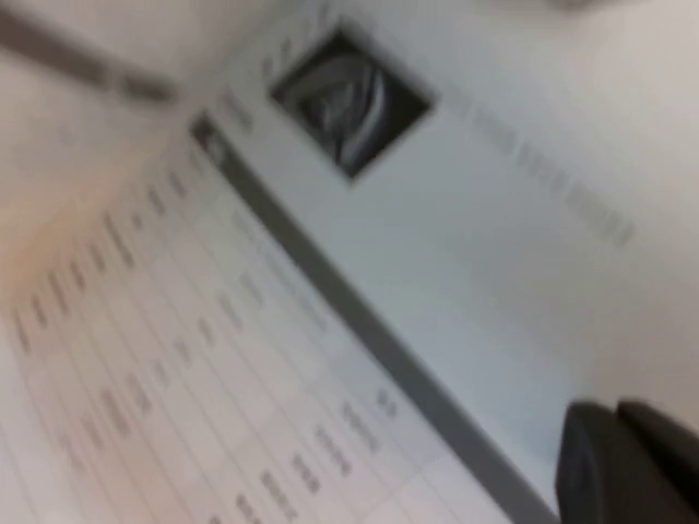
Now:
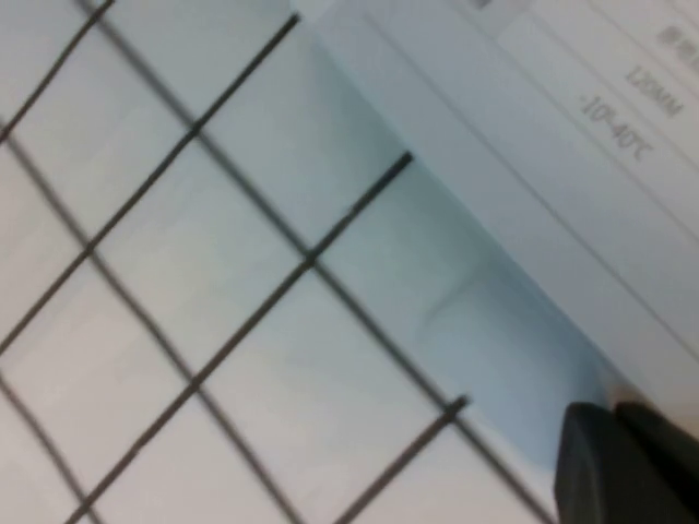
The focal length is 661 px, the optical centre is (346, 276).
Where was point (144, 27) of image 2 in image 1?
out of view
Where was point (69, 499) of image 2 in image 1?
out of view
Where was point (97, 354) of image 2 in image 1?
out of view
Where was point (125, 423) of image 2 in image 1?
out of view
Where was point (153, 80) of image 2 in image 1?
out of view
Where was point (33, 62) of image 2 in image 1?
out of view
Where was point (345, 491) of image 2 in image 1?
out of view
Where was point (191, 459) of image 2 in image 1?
out of view
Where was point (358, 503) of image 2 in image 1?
out of view
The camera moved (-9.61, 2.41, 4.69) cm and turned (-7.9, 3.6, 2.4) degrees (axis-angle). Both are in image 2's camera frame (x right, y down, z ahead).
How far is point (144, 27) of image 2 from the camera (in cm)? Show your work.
Same point in image 1: out of view, so can't triangulate
Depth by eye ≈ 18.2 cm
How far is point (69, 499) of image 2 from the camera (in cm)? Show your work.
Same point in image 1: out of view, so can't triangulate
Depth by eye ≈ 18.1 cm
